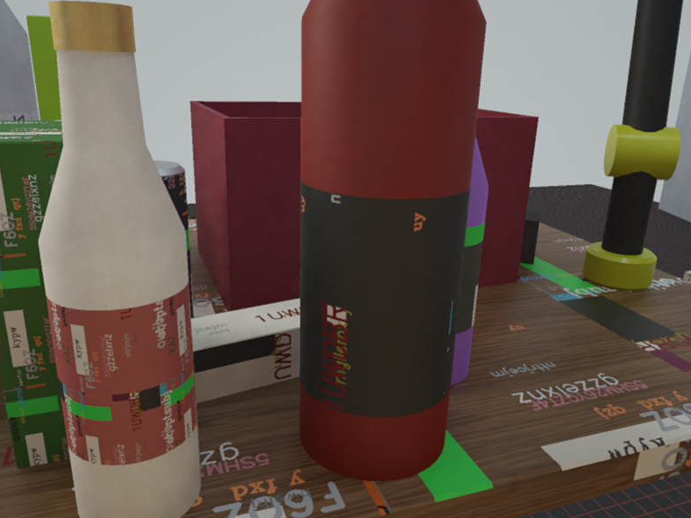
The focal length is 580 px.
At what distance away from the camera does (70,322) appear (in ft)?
0.777

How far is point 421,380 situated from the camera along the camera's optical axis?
29.7 centimetres

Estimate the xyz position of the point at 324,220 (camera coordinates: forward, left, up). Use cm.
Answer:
(27.7, 1.0, 1.8)

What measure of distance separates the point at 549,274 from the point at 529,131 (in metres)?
0.168

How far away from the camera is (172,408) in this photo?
26.3 cm

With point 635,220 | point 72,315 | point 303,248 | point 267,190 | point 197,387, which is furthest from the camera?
point 635,220

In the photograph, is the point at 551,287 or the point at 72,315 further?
the point at 551,287

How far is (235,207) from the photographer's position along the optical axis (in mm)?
471

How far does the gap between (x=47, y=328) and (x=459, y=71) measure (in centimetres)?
23.6

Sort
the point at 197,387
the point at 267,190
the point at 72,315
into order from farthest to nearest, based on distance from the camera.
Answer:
the point at 267,190 → the point at 197,387 → the point at 72,315

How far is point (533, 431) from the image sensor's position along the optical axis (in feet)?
1.173

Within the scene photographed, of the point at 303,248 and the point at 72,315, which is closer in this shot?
the point at 72,315

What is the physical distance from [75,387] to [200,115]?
369mm

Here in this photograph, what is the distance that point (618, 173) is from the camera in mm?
573

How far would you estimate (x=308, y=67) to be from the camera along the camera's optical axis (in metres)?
0.266

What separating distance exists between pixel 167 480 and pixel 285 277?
254mm

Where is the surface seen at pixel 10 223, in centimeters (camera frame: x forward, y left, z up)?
(27.3, 15.8, 1.7)

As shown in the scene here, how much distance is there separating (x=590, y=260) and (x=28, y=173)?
530 millimetres

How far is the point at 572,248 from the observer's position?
2.397 feet

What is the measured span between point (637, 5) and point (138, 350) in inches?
22.50

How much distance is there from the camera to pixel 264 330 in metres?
0.392

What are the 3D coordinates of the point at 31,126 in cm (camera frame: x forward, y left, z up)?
(32.1, 17.4, 7.4)

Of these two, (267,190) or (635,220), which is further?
(635,220)
